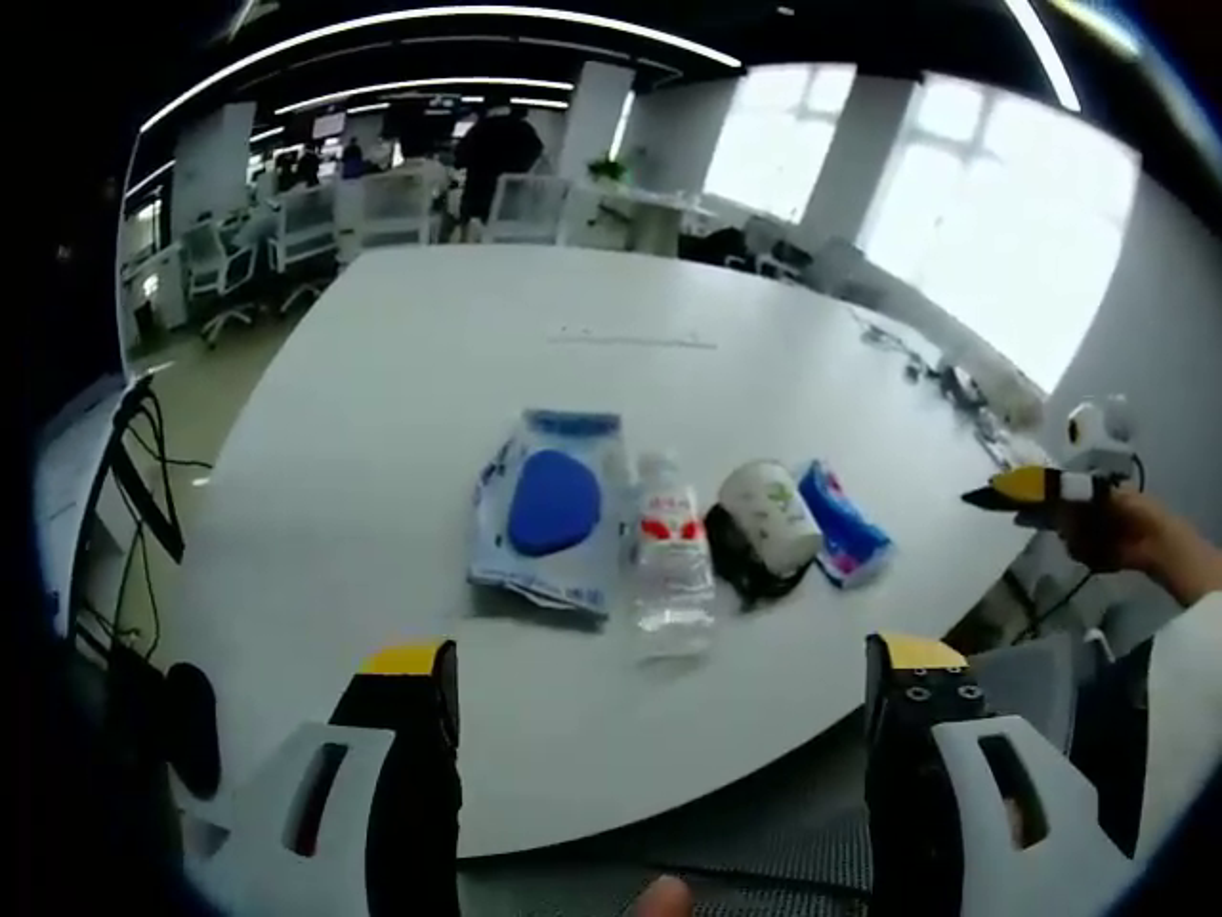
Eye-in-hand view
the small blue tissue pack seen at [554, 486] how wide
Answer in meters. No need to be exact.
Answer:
0.13 m
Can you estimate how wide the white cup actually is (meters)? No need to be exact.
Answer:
0.05 m
